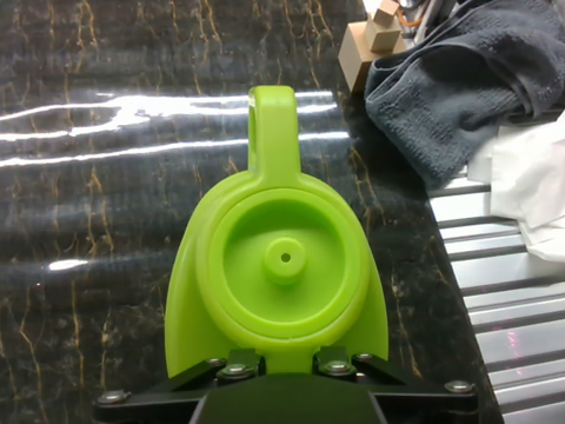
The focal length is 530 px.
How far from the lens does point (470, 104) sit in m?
0.63

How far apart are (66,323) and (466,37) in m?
0.52

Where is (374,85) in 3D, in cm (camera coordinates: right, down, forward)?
(10.6, -14.5, 60.7)

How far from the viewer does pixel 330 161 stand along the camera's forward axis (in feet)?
2.04

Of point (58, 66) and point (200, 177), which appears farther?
point (58, 66)

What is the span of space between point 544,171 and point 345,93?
0.26 m

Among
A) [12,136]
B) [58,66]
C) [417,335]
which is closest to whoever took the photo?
[417,335]

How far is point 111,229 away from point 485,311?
0.41 meters

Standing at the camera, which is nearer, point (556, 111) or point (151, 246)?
point (151, 246)

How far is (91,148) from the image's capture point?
0.59 m

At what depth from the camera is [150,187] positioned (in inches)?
22.89

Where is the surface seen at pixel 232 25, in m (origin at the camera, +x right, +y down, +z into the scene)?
(-0.065, -0.243, 0.693)

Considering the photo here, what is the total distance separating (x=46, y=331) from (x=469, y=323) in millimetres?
420

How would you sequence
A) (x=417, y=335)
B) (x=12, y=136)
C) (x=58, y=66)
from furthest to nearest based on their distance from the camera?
1. (x=58, y=66)
2. (x=12, y=136)
3. (x=417, y=335)

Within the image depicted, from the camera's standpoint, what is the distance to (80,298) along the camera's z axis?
0.52 meters

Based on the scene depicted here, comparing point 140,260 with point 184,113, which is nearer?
point 140,260

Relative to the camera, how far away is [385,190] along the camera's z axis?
613mm

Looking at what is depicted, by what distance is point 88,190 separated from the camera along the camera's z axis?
1.877 feet

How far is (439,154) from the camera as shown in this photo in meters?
0.60

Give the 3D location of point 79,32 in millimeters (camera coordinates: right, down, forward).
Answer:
(-248, -220, 659)

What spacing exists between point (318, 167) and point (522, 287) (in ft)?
0.86

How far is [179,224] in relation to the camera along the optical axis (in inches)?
22.34

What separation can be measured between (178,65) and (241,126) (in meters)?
0.12
